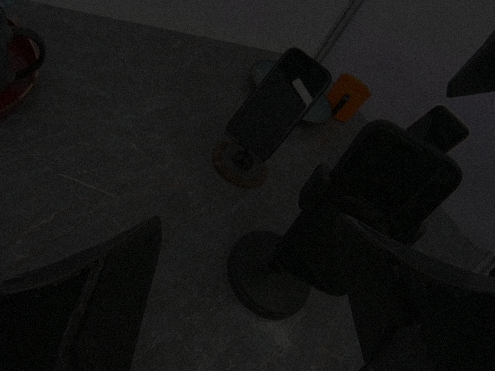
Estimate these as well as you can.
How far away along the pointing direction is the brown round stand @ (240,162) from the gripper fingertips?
About 24.6 cm.

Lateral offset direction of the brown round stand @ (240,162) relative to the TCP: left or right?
Left.

